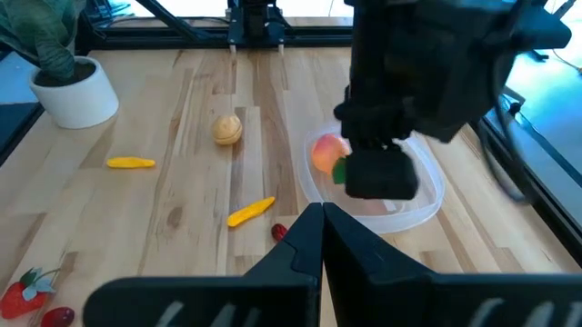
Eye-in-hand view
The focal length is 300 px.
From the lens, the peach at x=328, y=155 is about 40.1cm away.
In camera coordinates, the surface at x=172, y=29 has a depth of 63.3cm.
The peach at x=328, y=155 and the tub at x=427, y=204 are 14.5cm apart.
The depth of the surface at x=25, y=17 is 36.1cm.
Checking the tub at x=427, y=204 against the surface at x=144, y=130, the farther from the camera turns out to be the surface at x=144, y=130.
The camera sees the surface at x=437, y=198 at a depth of 39.3cm.
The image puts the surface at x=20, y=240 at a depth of 32.8cm.
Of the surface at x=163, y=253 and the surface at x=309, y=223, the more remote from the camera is the surface at x=163, y=253.
